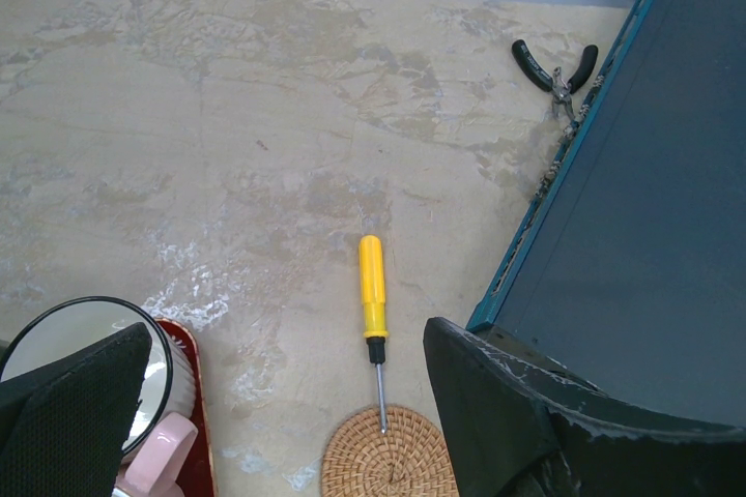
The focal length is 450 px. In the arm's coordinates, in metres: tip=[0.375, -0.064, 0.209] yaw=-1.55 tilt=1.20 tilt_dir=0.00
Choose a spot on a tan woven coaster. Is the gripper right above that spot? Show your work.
Tan woven coaster: at (390, 465)
Going straight down, the gripper lands at: (289, 381)
Error right in the image ≈ 0.072 m
Error up in the image ≈ -0.058 m
Image right, in the arm's axes = (cos(yaw), sin(yaw)) = (cos(-1.55), sin(-1.55)) = (0.021, -1.000)
Image up, in the arm's axes = (-sin(yaw), cos(yaw)) = (1.000, 0.021)
Move = error right × image right + error up × image up = 0.072 × (0.021, -1.000) + (-0.058) × (1.000, 0.021) = (-0.056, -0.073) m
Goal = tip + move = (0.375, -0.064) + (-0.056, -0.073) = (0.319, -0.137) m
Distance to move = √((-0.056)² + (-0.073)²) = 0.092 m
Lined up (within 0.02 m)? 0.092 ≥ 0.02, so no
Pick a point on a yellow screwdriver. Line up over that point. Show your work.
Yellow screwdriver: at (369, 245)
Going straight down, the gripper lands at: (289, 381)
Error right in the image ≈ 0.061 m
Error up in the image ≈ 0.102 m
Image right, in the arm's axes = (cos(yaw), sin(yaw)) = (cos(-1.55), sin(-1.55)) = (0.021, -1.000)
Image up, in the arm's axes = (-sin(yaw), cos(yaw)) = (1.000, 0.021)
Move = error right × image right + error up × image up = 0.061 × (0.021, -1.000) + 0.102 × (1.000, 0.021) = (0.103, -0.059) m
Goal = tip + move = (0.375, -0.064) + (0.103, -0.059) = (0.478, -0.123) m
Distance to move = √(0.103² + (-0.059)²) = 0.119 m
Lined up before the move (within 0.02 m)? 0.119 ≥ 0.02, so no
